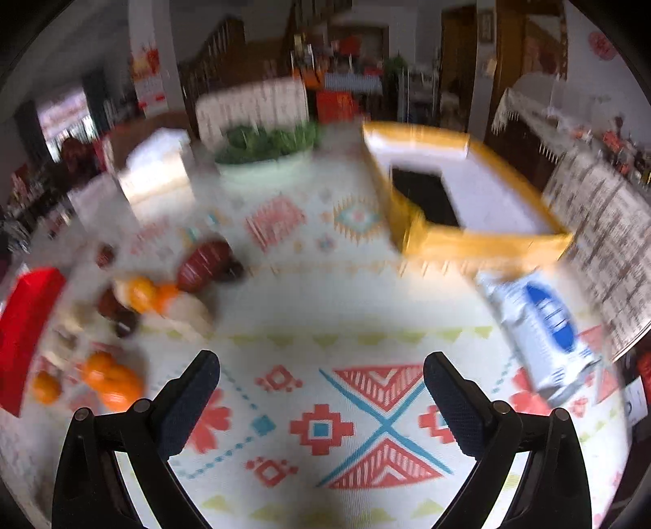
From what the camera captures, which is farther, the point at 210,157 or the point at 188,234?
the point at 210,157

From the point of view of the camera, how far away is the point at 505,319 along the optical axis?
0.158 meters

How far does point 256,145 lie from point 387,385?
0.342 meters

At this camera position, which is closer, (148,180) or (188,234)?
(188,234)

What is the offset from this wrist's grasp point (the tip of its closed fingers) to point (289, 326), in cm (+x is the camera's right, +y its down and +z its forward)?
(-2.4, -0.3, 4.9)

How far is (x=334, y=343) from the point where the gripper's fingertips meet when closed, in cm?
3.9

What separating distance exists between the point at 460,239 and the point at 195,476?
26.1 centimetres

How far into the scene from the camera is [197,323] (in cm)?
15.8

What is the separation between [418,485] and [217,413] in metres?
0.132

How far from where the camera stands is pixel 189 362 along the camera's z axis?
160 millimetres

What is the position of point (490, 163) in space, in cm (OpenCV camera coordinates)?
(29.4, -20.5, 32.7)

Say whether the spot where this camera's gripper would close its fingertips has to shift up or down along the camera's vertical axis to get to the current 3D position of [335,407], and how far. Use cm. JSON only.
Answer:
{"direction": "down", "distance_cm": 4.0}

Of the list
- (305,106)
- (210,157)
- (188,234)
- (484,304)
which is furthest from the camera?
(305,106)

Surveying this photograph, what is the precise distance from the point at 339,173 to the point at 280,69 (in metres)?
3.459

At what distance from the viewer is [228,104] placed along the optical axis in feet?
2.225

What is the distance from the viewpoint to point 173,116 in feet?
2.170

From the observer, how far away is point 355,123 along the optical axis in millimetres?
552

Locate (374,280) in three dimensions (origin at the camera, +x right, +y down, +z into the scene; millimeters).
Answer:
(44, 0, 202)

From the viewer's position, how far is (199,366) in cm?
8.8

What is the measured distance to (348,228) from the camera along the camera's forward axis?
0.822 feet

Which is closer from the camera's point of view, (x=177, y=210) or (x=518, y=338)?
(x=518, y=338)

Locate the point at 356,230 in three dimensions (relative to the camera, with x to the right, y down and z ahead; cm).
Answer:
(3.5, -5.1, 24.8)

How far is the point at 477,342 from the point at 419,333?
4.8cm

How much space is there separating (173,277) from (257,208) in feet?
0.426

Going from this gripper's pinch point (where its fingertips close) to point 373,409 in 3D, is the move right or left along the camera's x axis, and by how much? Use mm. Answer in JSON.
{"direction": "right", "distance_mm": 31}

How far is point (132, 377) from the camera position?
13.2 centimetres

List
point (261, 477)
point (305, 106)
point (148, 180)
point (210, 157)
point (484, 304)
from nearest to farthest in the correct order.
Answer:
point (261, 477) → point (484, 304) → point (148, 180) → point (210, 157) → point (305, 106)
